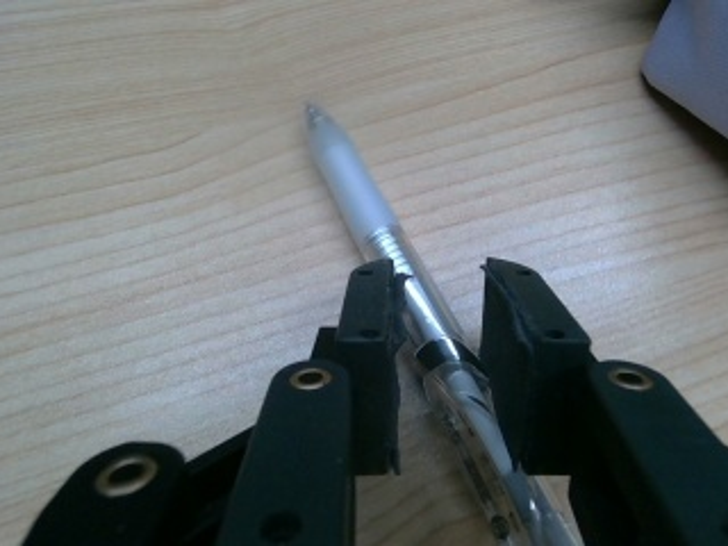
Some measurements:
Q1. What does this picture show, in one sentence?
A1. A black gripper is positioned with its open jaws around a clear pen lying on a light wooden surface.

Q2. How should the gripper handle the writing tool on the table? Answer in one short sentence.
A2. Close the jaws gently across its barrel, then lift it straight up.

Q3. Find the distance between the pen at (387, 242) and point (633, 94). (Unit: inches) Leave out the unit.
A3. 4.1

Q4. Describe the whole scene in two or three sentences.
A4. A clear pen with a pale grip lies diagonally on a light wood-grain surface. The two black jaws of a gripper are open on either side of it. Part of a greyish-purple object shows in the top right corner.

